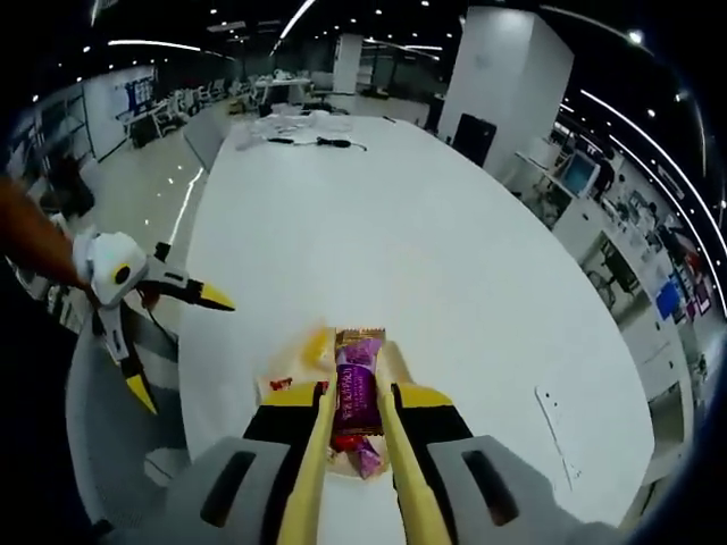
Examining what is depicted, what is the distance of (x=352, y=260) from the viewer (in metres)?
0.475

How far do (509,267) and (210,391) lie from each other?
0.696 metres

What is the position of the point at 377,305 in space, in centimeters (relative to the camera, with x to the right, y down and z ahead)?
(3.2, 4.8, 41.5)

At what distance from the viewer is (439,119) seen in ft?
8.548

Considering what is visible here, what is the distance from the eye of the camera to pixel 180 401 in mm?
262

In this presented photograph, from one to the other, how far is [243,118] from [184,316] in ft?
16.181

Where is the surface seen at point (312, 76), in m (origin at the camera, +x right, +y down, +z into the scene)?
(-1.055, -4.616, 3.977)

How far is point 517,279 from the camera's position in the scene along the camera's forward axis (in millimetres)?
518

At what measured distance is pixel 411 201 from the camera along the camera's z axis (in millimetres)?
658

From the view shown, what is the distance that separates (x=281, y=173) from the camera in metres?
0.673

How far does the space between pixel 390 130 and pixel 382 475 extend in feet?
4.806

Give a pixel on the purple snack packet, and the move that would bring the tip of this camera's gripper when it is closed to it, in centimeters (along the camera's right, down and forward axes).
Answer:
(354, 394), offset (-1.4, 0.7, -1.0)

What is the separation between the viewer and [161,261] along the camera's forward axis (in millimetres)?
247

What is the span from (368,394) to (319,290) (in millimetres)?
313

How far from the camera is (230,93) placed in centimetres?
423.6

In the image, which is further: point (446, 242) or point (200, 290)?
point (446, 242)

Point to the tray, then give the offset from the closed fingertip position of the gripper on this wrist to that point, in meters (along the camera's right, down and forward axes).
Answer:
(312,344), offset (-0.077, 0.040, 0.203)

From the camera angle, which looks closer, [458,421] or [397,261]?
[458,421]

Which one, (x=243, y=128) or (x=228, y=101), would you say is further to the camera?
(x=228, y=101)
